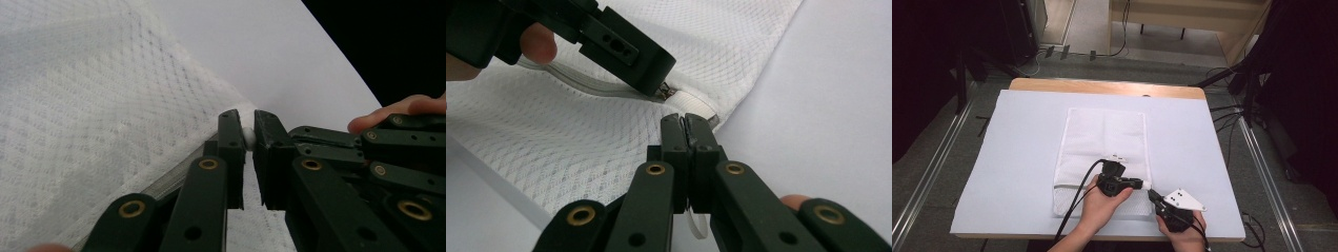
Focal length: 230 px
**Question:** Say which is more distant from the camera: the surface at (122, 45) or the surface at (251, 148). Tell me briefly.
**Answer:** The surface at (122, 45) is further.

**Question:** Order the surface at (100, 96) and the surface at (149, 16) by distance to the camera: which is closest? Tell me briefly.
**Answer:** The surface at (100, 96) is nearer.

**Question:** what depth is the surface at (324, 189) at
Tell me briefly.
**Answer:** 6.1 cm.

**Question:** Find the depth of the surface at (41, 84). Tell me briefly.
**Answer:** I'd estimate 11.6 cm.

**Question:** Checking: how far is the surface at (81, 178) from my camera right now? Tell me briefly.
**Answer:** Roughly 9.1 cm.

